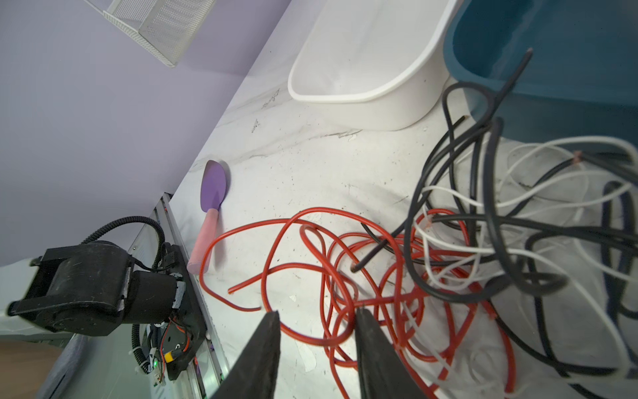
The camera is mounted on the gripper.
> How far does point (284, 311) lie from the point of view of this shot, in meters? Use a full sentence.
From the lens, point (284, 311) is about 0.222 meters away.
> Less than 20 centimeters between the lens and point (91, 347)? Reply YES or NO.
NO
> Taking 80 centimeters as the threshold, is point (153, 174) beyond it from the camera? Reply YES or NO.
NO
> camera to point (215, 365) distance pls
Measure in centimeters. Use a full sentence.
Along the camera's viewing axis, point (215, 365) is 25.0 centimeters out.
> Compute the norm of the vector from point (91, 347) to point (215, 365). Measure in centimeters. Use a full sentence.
The Euclidean distance from point (91, 347) to point (215, 365) measures 43.5 centimeters.
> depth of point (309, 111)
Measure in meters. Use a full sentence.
The distance from the camera to point (309, 111) is 0.325 meters.
